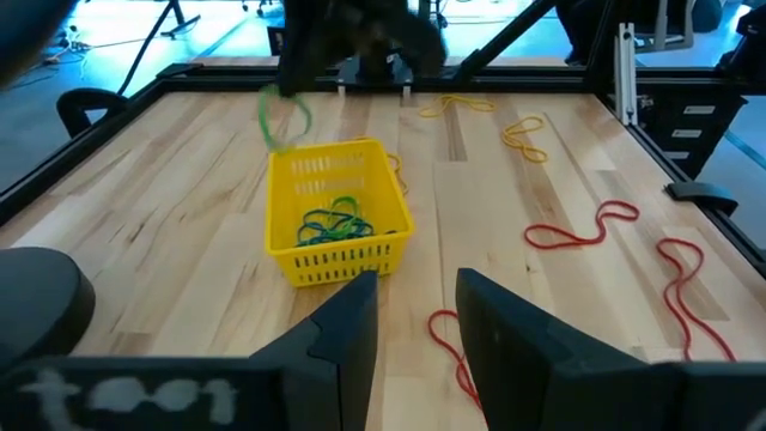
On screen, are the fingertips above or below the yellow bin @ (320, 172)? below
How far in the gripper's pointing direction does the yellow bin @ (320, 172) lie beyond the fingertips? 30.9 cm
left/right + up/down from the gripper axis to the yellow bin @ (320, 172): 8.1 cm left / 3.9 cm down
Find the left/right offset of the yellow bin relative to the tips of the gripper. 8.1 cm left
